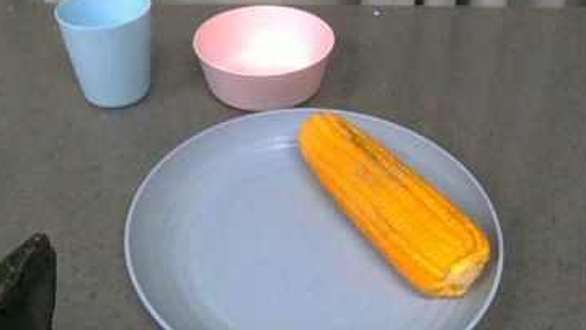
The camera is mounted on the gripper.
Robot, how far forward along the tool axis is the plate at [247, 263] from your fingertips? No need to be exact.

Roughly 9 in.

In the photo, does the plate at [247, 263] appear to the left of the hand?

yes

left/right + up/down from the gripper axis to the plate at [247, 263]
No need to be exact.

1 in left, then 8 in down.

